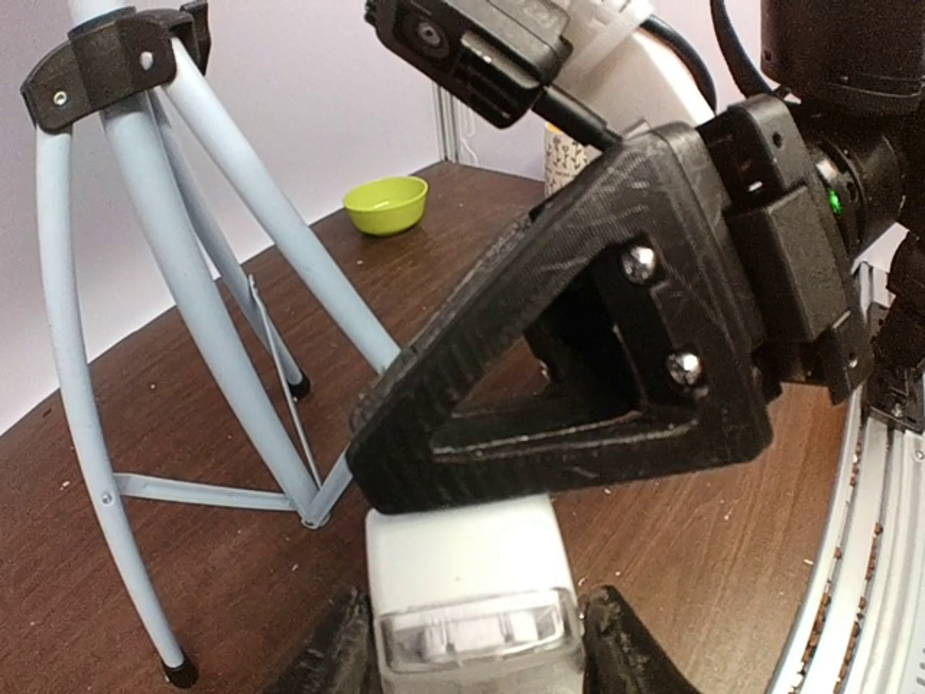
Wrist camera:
Question: From the fingertips, how far forward (along the gripper axis) is the tripod at pixel [181, 230]? Answer in a sentence.
Answer: The approach-axis offset between the TCP and the tripod at pixel [181, 230] is 9.8 centimetres.

Question: Which direction and how far sideways to align the fingertips with the tripod at pixel [181, 230]? Answer in a sentence.
Answer: For the fingers to line up with the tripod at pixel [181, 230], the hand should shift 11.2 centimetres to the left.

